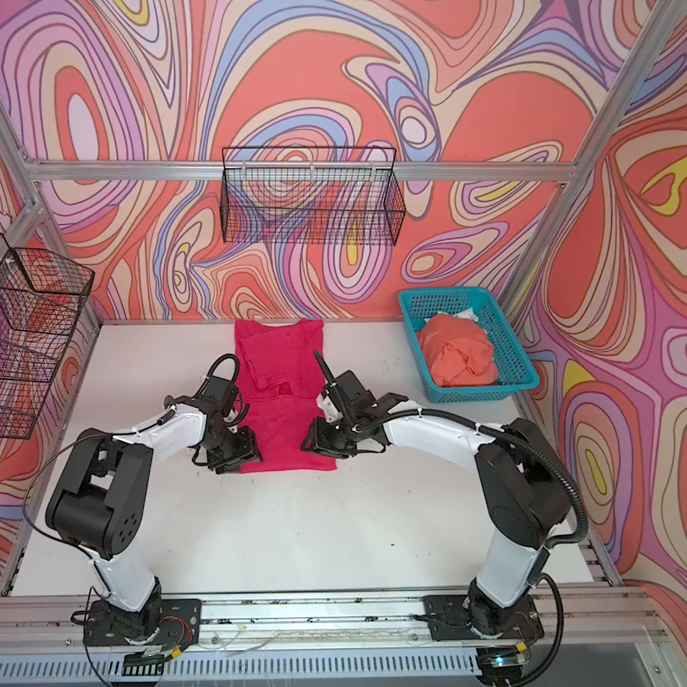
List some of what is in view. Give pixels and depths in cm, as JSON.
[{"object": "teal plastic basket", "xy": [415, 307], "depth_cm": 120.6}, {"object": "aluminium base rail", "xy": [372, 640], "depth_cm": 73.2}, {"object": "coral orange t shirt", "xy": [458, 353], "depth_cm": 107.1}]
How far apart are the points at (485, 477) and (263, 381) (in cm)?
65.6
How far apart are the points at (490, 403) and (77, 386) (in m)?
1.089
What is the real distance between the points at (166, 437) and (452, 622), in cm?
60.2
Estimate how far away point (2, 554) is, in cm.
84.7
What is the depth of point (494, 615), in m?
0.649
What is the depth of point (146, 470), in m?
0.504
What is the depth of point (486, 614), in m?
0.654
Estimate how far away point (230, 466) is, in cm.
84.5
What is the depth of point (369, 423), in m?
0.688
